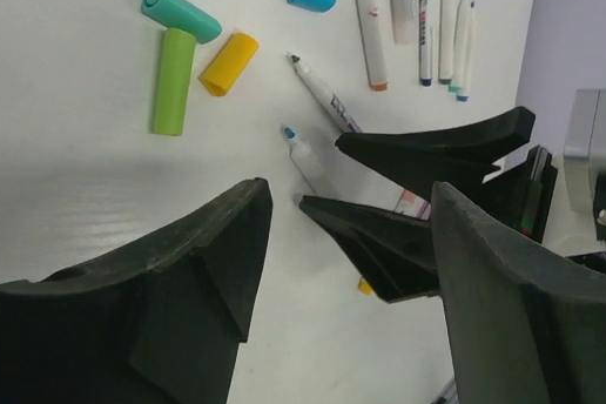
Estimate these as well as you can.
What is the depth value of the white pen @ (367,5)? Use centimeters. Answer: 30.4 centimeters.
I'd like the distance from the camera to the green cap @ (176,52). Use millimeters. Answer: 179 millimeters.
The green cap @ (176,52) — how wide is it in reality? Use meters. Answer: 0.011 meters.
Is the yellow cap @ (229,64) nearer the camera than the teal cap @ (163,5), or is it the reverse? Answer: The teal cap.
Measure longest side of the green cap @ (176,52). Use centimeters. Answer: 4.2 centimeters.
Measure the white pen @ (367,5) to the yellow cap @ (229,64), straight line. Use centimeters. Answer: 12.9 centimeters.
